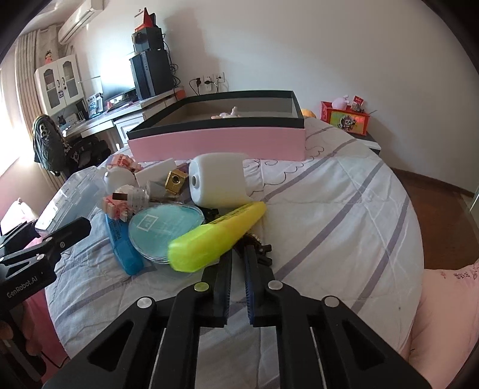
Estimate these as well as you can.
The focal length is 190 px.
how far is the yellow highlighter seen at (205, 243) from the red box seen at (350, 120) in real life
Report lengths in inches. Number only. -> 51.2
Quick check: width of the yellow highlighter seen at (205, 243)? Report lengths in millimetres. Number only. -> 19
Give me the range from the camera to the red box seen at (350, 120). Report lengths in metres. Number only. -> 0.963
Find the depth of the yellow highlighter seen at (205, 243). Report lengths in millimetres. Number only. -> 94
